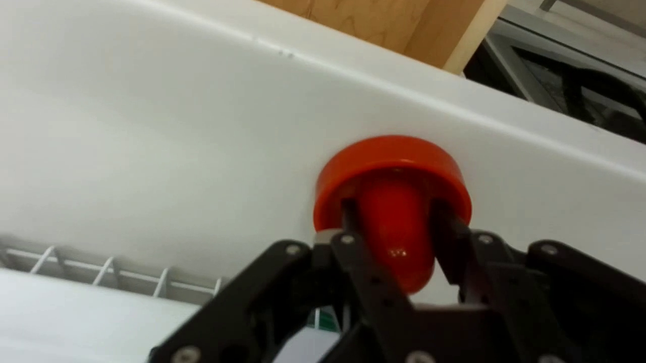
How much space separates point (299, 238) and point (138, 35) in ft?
0.467

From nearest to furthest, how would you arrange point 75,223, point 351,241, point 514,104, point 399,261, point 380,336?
point 380,336 → point 351,241 → point 399,261 → point 514,104 → point 75,223

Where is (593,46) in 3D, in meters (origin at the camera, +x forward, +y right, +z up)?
(0.598, 0.432, 0.220)

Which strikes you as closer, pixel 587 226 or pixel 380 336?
pixel 380 336

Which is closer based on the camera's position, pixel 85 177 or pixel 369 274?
pixel 369 274

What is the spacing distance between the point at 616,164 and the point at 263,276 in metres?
0.182

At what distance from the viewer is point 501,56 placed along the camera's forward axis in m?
0.480

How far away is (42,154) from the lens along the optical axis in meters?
0.198

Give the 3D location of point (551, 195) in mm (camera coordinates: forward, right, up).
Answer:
(197, 120, -7)

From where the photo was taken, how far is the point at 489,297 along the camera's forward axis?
0.094 m

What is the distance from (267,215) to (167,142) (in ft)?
0.228

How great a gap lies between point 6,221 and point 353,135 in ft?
0.769

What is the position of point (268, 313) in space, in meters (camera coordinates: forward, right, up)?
(0.098, -0.015, -0.034)

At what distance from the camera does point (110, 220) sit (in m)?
0.235

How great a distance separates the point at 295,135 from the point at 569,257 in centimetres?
12.0

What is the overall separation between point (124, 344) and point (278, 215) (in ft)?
0.356

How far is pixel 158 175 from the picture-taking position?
0.670ft

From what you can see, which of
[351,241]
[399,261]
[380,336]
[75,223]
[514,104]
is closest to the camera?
[380,336]

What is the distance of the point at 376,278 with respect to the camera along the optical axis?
9.8 cm

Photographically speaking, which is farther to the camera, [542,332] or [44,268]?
[44,268]

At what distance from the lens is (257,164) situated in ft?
0.637

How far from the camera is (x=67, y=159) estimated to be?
0.199 meters

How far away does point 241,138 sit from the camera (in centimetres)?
18.3
